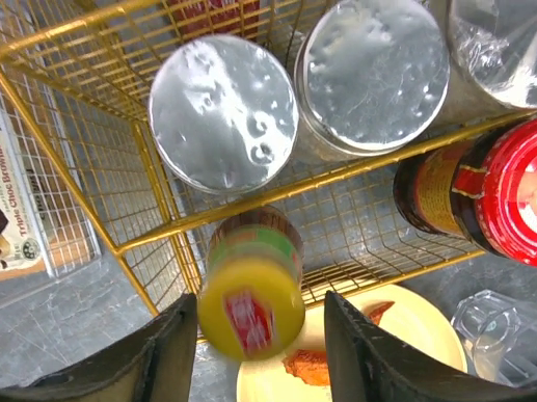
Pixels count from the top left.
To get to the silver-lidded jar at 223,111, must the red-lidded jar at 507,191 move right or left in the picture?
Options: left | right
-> left
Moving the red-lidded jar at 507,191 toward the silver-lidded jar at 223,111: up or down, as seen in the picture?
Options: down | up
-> up
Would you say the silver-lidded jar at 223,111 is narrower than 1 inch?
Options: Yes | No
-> No
